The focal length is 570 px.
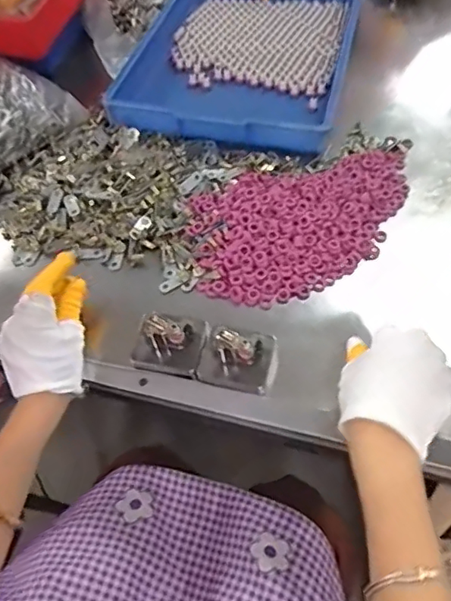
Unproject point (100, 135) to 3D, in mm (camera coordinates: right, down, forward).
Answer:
(-161, -213, 726)

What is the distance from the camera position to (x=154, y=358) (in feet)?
1.75

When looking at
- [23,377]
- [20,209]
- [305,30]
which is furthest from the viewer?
[305,30]

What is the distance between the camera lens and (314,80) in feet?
2.48

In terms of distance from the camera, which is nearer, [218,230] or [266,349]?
[266,349]

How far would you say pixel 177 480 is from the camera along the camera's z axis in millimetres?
648

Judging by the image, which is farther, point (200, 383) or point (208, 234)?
point (208, 234)

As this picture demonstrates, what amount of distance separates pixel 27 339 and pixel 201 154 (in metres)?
0.31

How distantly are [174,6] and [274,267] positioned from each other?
543mm

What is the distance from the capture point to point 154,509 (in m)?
0.63

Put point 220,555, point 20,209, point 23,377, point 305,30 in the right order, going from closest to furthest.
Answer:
point 23,377 → point 220,555 → point 20,209 → point 305,30

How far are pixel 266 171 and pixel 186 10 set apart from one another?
423 millimetres

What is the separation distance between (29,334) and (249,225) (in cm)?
24.1

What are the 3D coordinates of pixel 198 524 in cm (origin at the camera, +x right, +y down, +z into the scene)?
(-2.8, 23.6, 61.6)

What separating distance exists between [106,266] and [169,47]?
402 mm

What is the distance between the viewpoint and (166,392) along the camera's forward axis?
0.53 metres

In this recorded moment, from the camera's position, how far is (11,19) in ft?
2.45

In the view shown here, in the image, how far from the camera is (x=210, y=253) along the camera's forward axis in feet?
1.93

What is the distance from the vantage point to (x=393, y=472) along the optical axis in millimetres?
407

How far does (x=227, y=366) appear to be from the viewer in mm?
523

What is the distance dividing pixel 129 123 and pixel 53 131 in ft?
0.34

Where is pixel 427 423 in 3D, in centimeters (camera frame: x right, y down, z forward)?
(15.2, 9.2, 43.0)

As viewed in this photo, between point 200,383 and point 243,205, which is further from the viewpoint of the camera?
point 243,205
